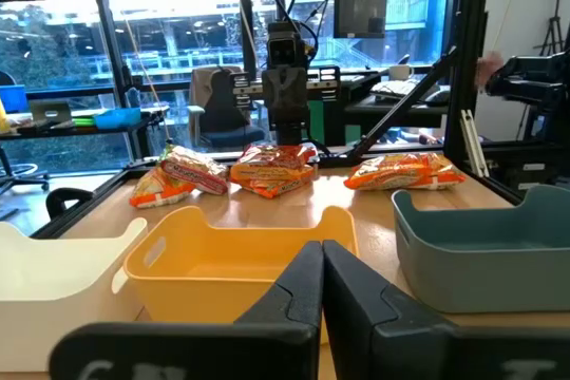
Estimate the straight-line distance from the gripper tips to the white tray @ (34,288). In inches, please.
16.0 inches
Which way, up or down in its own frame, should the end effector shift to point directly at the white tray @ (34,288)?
down
